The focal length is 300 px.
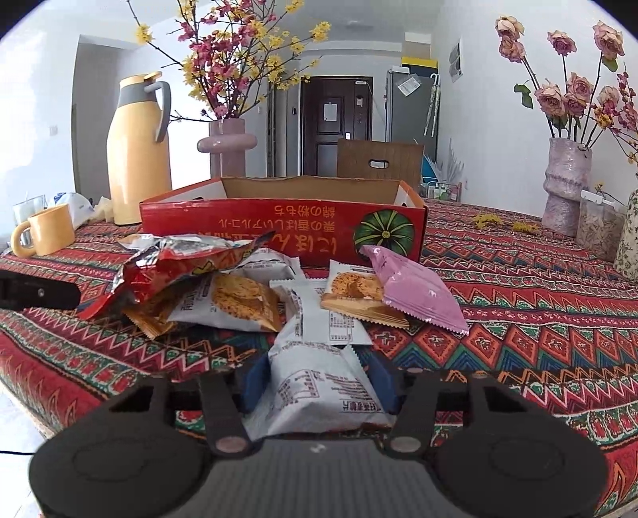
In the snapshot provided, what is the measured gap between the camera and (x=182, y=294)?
0.197 m

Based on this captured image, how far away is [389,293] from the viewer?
18.7 centimetres

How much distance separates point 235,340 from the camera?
0.190 meters

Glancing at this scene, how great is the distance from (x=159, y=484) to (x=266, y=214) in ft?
0.878

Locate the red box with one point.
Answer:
(279,223)

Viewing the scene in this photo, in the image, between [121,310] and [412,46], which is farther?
[412,46]

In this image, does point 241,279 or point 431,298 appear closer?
point 431,298

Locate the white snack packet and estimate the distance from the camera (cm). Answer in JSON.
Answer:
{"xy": [319, 383], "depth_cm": 10.8}

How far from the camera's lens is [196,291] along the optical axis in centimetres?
19.6

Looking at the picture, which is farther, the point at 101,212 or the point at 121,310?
the point at 101,212

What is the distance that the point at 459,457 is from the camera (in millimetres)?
47

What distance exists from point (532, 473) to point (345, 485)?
3.7 cm

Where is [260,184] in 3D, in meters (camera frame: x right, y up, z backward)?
(-0.105, 0.182, -0.493)

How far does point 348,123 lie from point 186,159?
9.119 feet

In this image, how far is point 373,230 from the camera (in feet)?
0.899

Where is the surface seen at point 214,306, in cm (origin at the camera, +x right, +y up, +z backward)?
(-7.0, -1.2, -18.9)

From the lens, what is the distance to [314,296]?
208 mm

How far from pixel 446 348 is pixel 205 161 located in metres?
3.244

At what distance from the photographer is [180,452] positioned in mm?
49
